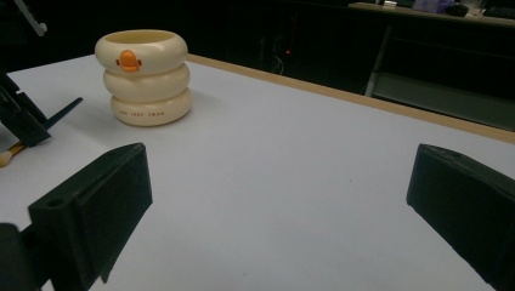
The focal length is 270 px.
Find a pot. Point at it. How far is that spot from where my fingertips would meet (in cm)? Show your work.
Where the fingertips would meet: pixel (278, 160), depth ≈ 11.2 cm
Pot: pixel (143, 75), depth ≈ 29.0 cm
Ahead = object depth − fingertip depth = 29.0 − 11.2 = 17.8 cm
Right of the fingertips ≈ -13.4 cm
Down from the fingertips ≈ -8.3 cm
Straight-line distance = √(ahead² + right² + down²) = √(17.8² + (-13.4)² + (-8.3)²) = 23.8 cm
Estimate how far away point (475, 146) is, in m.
0.318
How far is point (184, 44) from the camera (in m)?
0.311
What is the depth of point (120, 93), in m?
0.299
